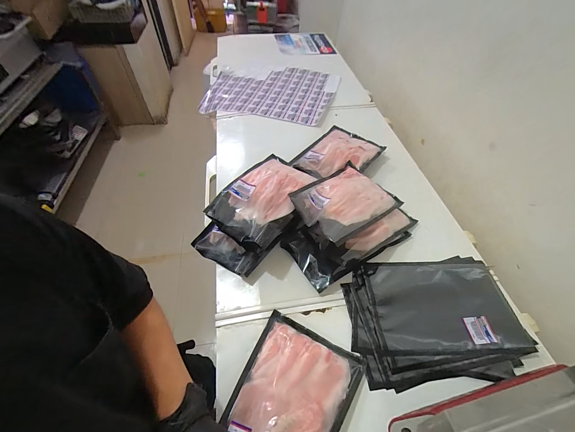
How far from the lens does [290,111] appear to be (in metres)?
0.983

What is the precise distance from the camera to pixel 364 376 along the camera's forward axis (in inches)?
18.21

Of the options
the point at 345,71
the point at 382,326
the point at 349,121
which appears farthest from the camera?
the point at 345,71

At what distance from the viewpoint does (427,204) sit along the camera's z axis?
2.406 ft

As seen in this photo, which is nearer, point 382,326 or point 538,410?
point 538,410

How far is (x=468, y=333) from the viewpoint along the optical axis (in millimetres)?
510

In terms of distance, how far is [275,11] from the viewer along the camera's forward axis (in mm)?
2066

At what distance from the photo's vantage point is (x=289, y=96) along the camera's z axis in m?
1.066

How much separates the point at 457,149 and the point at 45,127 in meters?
2.341

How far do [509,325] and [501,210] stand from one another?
291 millimetres

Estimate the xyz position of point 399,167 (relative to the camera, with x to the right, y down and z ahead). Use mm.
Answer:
(371, -162, 833)

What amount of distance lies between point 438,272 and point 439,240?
97mm

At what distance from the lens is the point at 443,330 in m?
0.508

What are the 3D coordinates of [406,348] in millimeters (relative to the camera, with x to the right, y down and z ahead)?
(230, 256, 486)

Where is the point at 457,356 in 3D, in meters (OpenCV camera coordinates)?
(0.327, 0.269, 0.485)

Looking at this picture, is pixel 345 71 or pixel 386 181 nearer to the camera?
pixel 386 181

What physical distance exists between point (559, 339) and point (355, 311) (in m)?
0.419

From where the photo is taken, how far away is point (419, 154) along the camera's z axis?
0.925m

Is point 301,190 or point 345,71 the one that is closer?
point 301,190

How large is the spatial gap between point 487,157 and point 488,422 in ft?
1.988

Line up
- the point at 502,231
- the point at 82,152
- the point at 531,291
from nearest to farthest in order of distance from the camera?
the point at 531,291
the point at 502,231
the point at 82,152

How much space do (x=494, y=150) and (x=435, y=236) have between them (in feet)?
0.891

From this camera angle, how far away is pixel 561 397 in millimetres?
364
